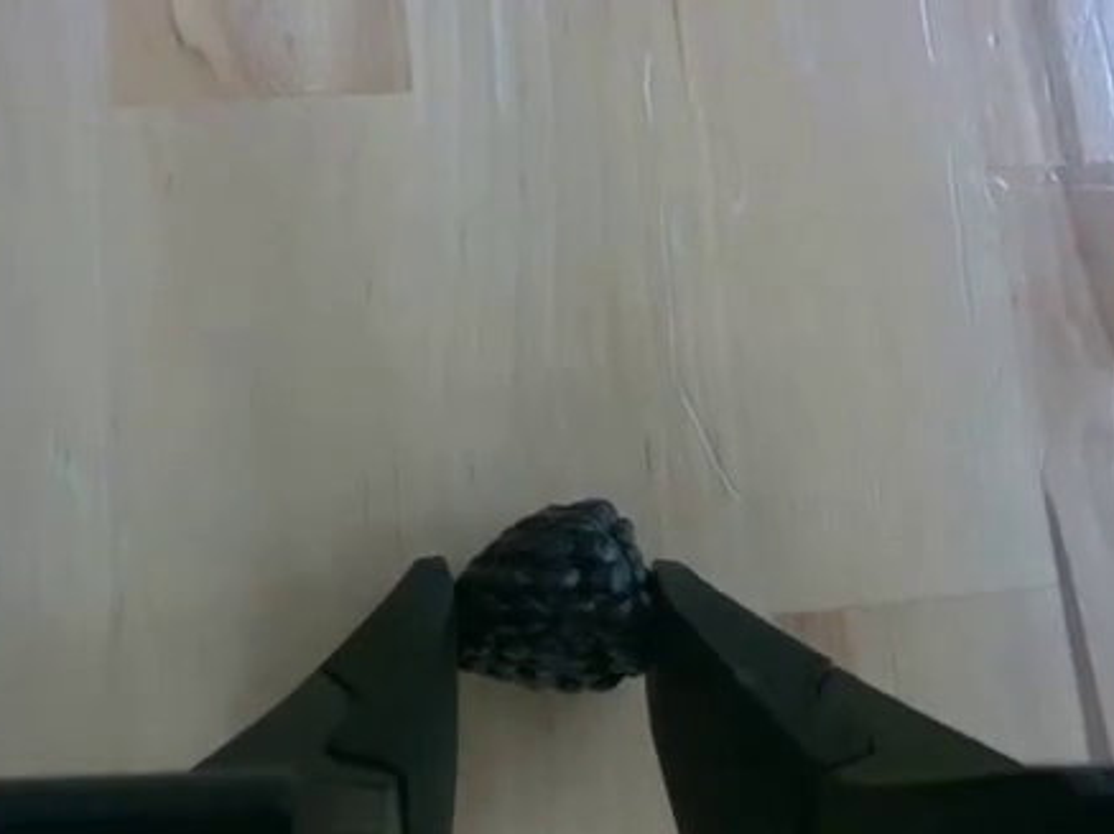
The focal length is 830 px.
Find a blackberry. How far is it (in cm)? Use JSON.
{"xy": [554, 608], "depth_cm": 9.6}
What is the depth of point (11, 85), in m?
0.116
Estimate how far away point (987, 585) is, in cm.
11.8
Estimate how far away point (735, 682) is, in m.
0.072
